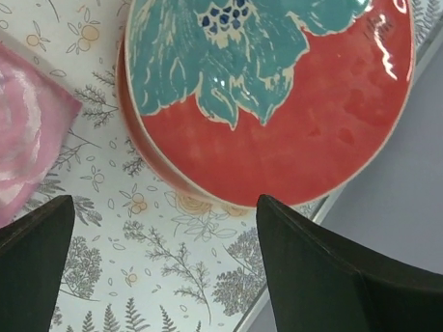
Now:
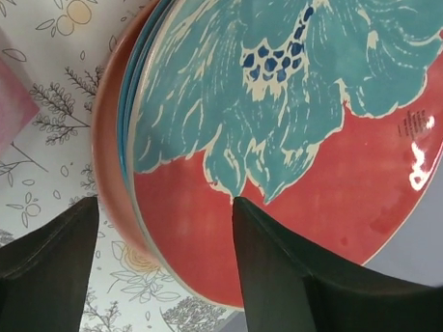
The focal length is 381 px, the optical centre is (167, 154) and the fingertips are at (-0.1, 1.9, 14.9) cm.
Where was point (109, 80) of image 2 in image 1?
[119, 69]
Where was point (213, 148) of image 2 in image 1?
[201, 90]
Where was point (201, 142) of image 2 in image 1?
[189, 88]
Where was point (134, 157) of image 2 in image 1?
[137, 105]
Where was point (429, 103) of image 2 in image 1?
[382, 5]
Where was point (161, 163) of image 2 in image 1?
[161, 107]
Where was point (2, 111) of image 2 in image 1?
[56, 108]
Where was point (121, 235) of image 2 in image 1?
[169, 186]
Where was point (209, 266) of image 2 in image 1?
[227, 178]
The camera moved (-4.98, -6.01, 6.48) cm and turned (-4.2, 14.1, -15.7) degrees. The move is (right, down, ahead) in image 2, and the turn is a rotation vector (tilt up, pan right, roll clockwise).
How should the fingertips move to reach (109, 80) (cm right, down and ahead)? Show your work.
Same point in image 1: (119, 69)
Lens distortion: small
With the camera's turn undone = (119, 69) rotated by (4.2, -14.1, 15.7) degrees = (49, 9)
Shift in y = 9 - 80 = -71 px
Pixels from centre = 9 - 154 = -145 px
Depth = (focal length · move down - pixels from centre · move ahead) / shift = (381 · (-6.01) - (-145) · 6.48) / (-71) = (-2289.81 - (-939.6)) / (-71) = -1350.21 / (-71) = 19.0 cm
Right of the camera = (x - centre x) · depth / focal length = (109 - 167) · 19.0 / 381 = -2.9 cm
Down from the camera = (y - centre y) · depth / focal length = (80 - 154) · 19.0 / 381 = -3.7 cm
Offset = (right, down, depth) - fingertips = (-2.9, -3.7, 19.0) - (-0.1, 1.9, 14.9) = (-2.8, -5.6, 4.1) cm
Is that point where the fingertips would close? no
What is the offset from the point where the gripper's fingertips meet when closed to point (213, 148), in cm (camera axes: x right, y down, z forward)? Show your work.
Same point in image 1: (201, 90)
Lens distortion: small
With the camera's turn undone = (201, 90) rotated by (4.2, -14.1, 15.7) degrees = (128, 60)
Shift in y = 60 - 148 = -88 px
Pixels from centre = 60 - 154 = -94 px
Depth = (focal length · move down - pixels from centre · move ahead) / shift = (381 · (-6.01) - (-94) · 6.48) / (-88) = (-2289.81 - (-609.12)) / (-88) = -1680.69 / (-88) = 19.1 cm
Right of the camera = (x - centre x) · depth / focal length = (213 - 167) · 19.1 / 381 = 2.3 cm
Down from the camera = (y - centre y) · depth / focal length = (148 - 154) · 19.1 / 381 = -0.3 cm
Offset = (right, down, depth) - fingertips = (2.3, -0.3, 19.1) - (-0.1, 1.9, 14.9) = (2.4, -2.2, 4.2) cm
Is that point where the fingertips would close? no
